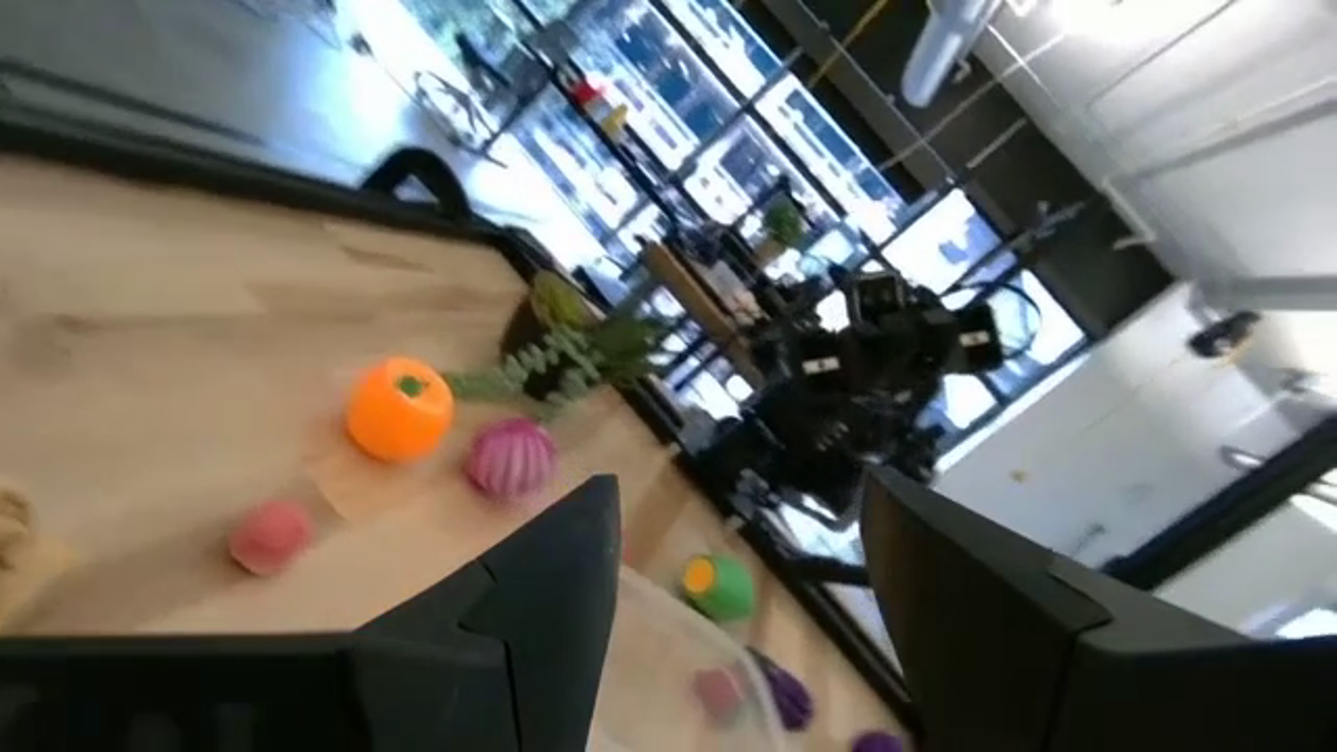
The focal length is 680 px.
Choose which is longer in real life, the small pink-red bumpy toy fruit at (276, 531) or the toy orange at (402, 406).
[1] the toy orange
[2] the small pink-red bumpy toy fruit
[1]
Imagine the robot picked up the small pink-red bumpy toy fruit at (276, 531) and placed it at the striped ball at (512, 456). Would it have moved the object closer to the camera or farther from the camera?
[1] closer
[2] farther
[2]
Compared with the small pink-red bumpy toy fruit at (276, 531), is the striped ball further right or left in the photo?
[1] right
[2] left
[1]
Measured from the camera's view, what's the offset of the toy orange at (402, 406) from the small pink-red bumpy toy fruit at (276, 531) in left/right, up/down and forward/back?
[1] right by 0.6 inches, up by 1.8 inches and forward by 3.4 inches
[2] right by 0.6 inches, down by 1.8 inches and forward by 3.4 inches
[1]
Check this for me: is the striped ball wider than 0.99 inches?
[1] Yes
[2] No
[1]
